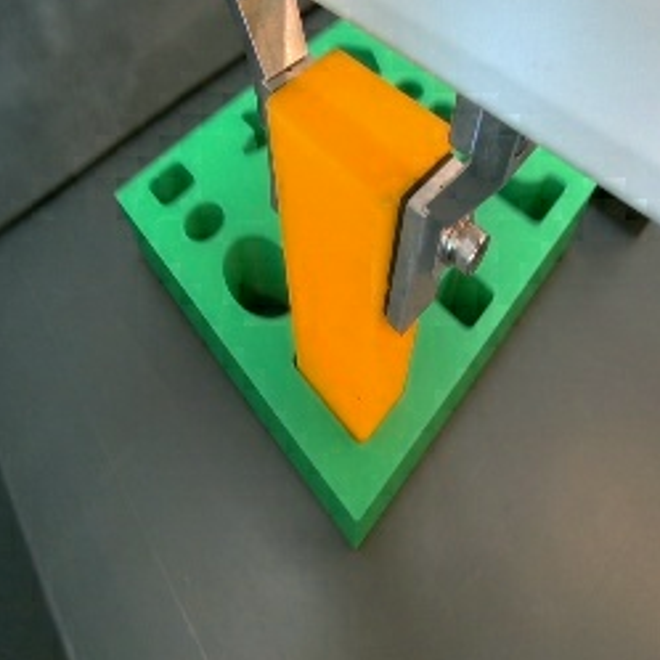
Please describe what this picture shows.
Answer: A metal gripper holds an orange block at a green board with variously shaped holes, which rests on a dark grey surface.
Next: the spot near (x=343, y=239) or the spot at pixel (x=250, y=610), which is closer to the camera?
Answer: The spot near (x=343, y=239)
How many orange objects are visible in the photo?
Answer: One orange object
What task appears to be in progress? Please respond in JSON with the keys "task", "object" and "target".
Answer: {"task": "inserting or removing a block", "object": "orange block", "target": "hole in the green board"}
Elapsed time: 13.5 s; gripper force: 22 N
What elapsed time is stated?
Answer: 13.5 s
